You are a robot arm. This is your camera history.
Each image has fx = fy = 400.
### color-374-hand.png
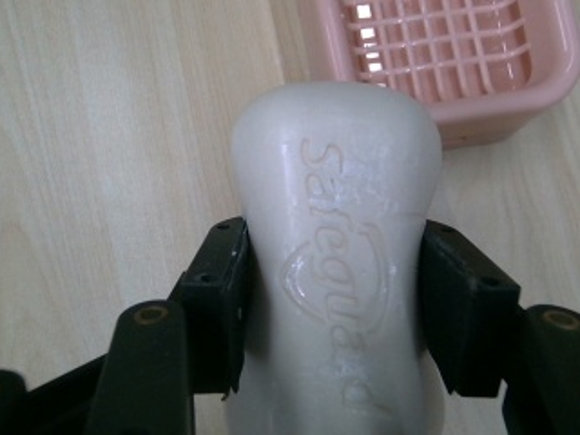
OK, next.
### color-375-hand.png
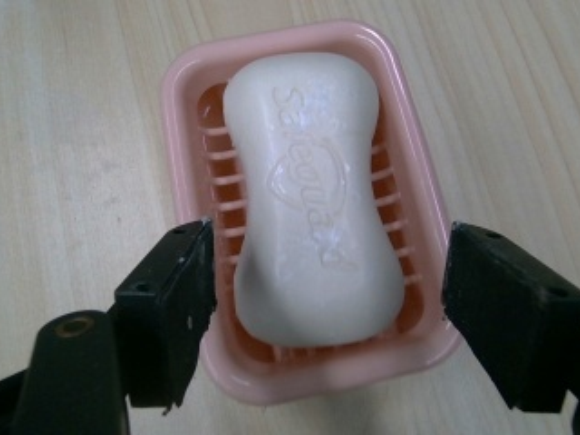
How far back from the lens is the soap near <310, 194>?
0.113 metres
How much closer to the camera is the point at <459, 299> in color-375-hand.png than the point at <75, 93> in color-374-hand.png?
0.069 metres
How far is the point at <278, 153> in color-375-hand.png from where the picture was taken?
0.116 metres
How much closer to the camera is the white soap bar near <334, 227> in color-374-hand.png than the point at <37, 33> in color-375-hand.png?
0.106 metres
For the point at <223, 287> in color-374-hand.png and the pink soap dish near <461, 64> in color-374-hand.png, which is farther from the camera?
the pink soap dish near <461, 64> in color-374-hand.png
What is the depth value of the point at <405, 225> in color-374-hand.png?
0.073 metres
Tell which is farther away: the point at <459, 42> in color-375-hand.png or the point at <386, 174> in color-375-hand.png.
the point at <459, 42> in color-375-hand.png
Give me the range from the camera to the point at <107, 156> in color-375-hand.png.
0.165 metres
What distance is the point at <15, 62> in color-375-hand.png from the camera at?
0.174 metres
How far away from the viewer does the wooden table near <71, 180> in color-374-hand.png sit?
0.154 metres
